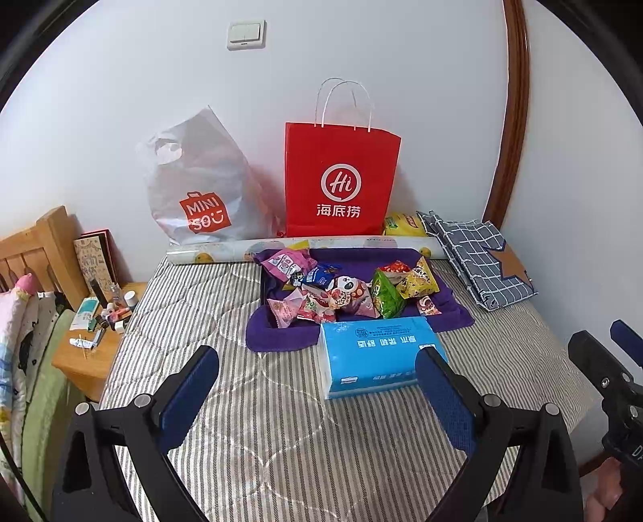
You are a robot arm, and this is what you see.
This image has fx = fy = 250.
Need depth of the grey plastic bag @ <197, 188> from the camera. (in centimetres)
=> 39.6
Need depth of the red paper bag @ <341, 180> from the camera. (in centimetres)
=> 47.8
Need depth of the purple cloth @ <283, 337> from the camera. (in centimetres)
=> 32.2
Need depth of the striped mattress @ <249, 401> from the camera. (in centimetres)
=> 27.0
Need depth of the blue tissue pack @ <377, 357> from the camera. (in centimetres)
=> 26.9
Need depth of point <145, 298> from the camera. (in centimetres)
=> 38.7
Quick check: how far is the blue tissue pack @ <377, 357> from the striped mattress @ <249, 401>, in centimetres?
=> 16.5
i need the depth for point <349, 233>
(in centimetres)
=> 55.3
